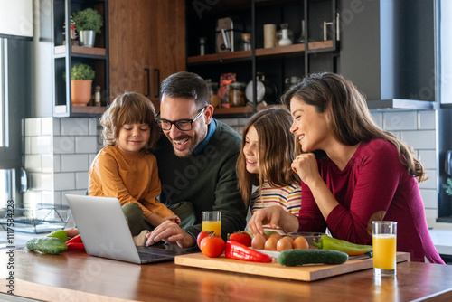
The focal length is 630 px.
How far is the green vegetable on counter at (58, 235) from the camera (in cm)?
243.6
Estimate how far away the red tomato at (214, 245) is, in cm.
198.3
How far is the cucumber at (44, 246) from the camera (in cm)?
229.7
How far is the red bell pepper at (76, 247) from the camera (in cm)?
237.9
